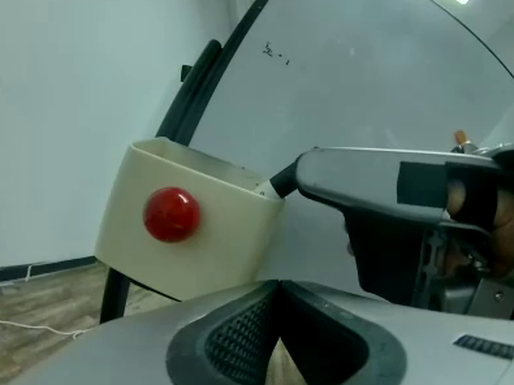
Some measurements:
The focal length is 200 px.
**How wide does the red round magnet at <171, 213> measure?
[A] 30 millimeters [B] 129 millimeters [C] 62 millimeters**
[A]

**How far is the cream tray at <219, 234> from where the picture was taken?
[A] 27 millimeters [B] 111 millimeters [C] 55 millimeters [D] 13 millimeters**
[B]

